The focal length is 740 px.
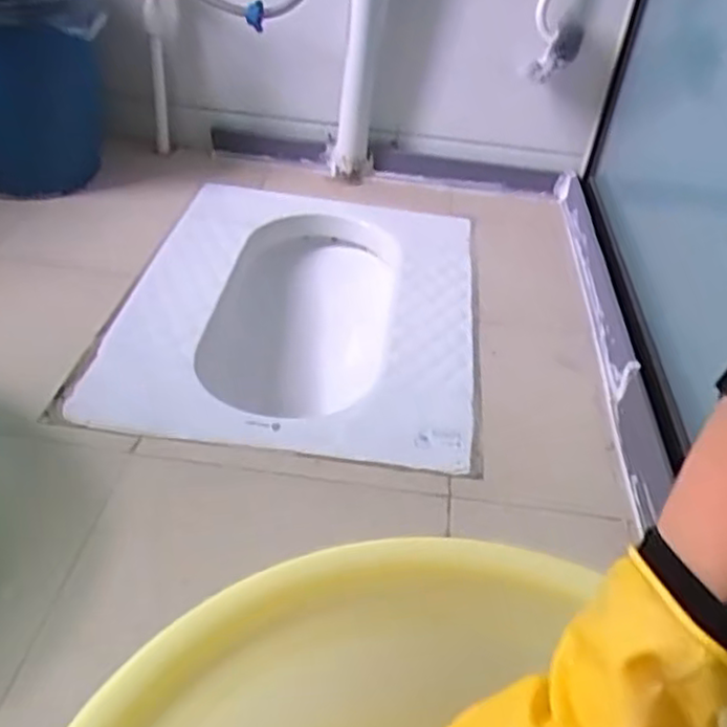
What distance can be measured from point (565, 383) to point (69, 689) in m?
0.574

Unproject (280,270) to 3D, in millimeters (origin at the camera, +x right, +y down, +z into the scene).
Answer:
(-120, -134, 1067)

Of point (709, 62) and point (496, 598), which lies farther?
point (709, 62)

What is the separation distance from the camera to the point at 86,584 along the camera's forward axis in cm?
59.5

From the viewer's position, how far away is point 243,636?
386mm

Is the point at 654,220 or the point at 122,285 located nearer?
the point at 122,285

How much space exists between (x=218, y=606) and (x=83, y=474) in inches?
13.72

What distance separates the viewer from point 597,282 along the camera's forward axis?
97.0cm

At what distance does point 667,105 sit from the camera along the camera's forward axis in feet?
3.502

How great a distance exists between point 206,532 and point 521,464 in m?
0.306

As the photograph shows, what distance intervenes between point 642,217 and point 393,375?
56.9 cm

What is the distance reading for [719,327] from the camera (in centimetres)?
115.6

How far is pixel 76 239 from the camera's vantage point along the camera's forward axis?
3.595ft

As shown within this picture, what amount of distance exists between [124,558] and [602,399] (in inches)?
20.34

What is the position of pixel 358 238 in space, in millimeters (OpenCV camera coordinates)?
(-7, -193, 1140)

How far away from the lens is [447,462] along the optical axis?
72.3cm

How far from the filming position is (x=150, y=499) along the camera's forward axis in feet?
2.163

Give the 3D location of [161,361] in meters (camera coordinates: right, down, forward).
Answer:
(-0.222, -0.002, 0.814)

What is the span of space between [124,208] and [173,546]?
674 millimetres

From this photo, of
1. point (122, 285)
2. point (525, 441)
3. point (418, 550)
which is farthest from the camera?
point (122, 285)

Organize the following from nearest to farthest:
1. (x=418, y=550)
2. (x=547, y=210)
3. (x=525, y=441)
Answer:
(x=418, y=550), (x=525, y=441), (x=547, y=210)

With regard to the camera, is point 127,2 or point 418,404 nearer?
point 418,404

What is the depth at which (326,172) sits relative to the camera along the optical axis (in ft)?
4.112
